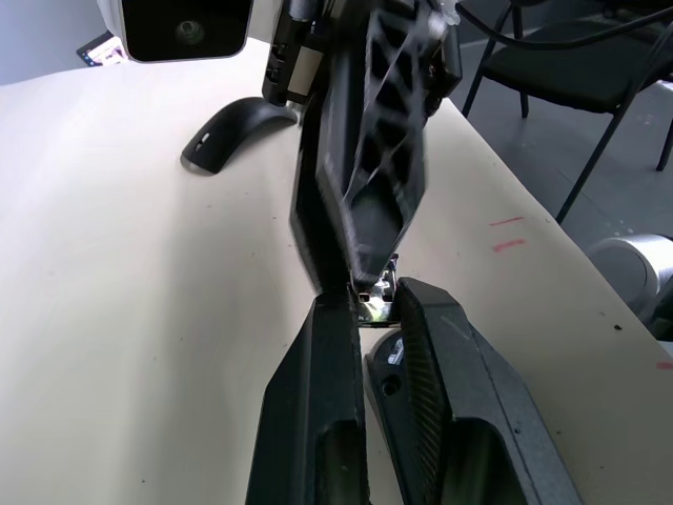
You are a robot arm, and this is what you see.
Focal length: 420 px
Operator: Please tell me the depth of the receiver at (375, 307) as seen from the camera. Tell me briefly.
Robot: Roughly 9.4 cm from the viewpoint.
Operator: Please tell me the depth of the mouse cover at (236, 126) as seen from the camera. Tell me briefly.
Robot: Roughly 35.8 cm from the viewpoint.
Operator: Please tell me the depth of the point at (144, 475) as seen from the camera. Tell me briefly.
Robot: Roughly 18.6 cm from the viewpoint.
